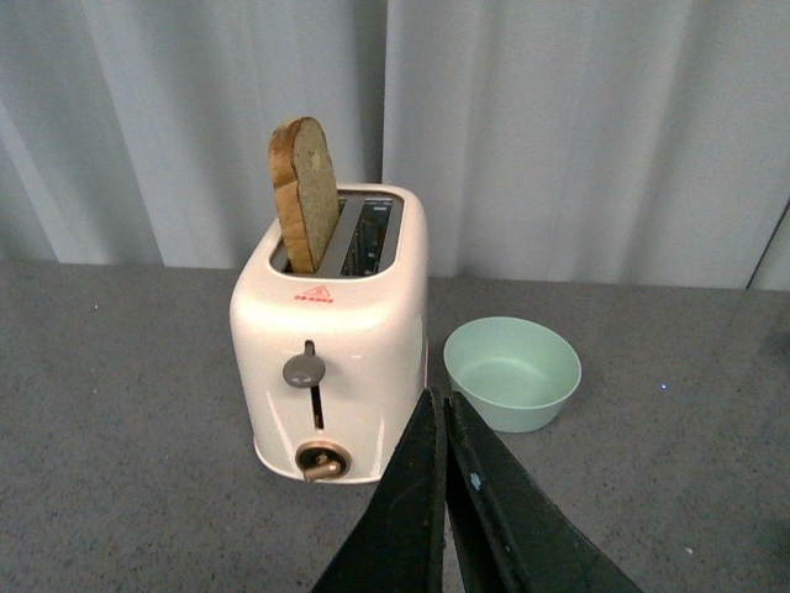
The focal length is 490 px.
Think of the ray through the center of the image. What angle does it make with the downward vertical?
Approximately 58 deg
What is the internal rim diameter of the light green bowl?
Approximately 12 centimetres
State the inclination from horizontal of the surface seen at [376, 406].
Approximately 89 deg
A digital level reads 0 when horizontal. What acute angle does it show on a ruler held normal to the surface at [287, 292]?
Approximately 87 deg
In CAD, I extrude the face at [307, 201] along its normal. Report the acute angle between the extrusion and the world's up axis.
Approximately 84 deg
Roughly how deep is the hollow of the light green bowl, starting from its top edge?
Approximately 4 centimetres
